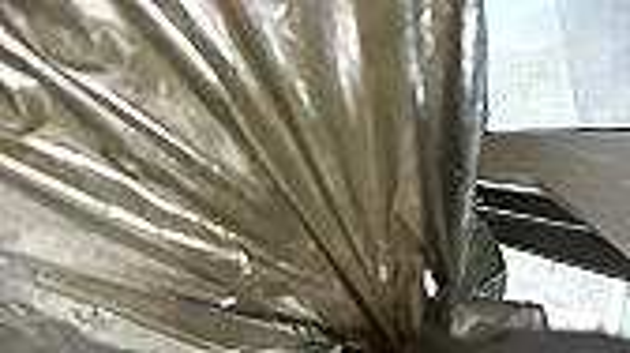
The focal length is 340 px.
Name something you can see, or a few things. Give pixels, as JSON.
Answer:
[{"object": "shiny brown plastic trash bag", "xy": [234, 140]}]

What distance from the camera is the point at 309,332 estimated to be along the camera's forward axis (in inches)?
5.25

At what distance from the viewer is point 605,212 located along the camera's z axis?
158 millimetres

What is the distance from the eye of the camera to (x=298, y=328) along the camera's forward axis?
0.441ft

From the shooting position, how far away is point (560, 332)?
69 millimetres

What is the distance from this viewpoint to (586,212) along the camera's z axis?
0.164m
